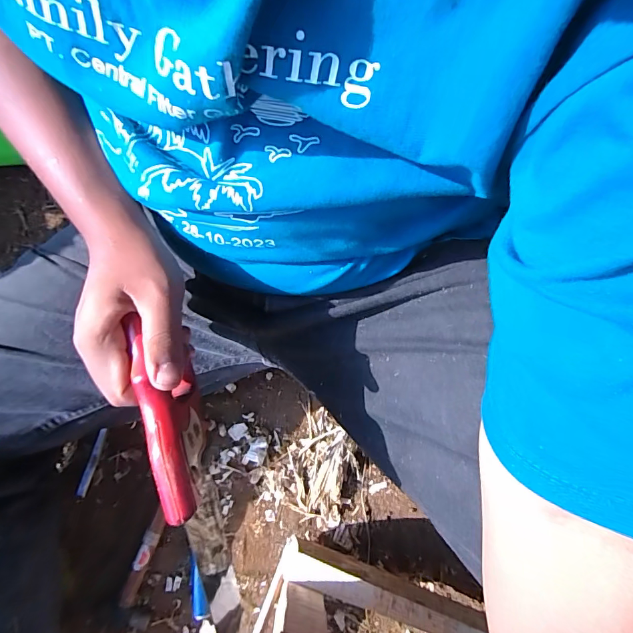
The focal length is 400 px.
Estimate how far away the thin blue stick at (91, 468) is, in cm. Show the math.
Opposite edges: (105, 428), (78, 499)
True size ≈ 9.6 cm
Size in the image = √((105 - 78)² + (499 - 428)²) = 76 px
Distance = focal length × true size / size in the image = 400 × 9.6 / 76 = 50.5 cm
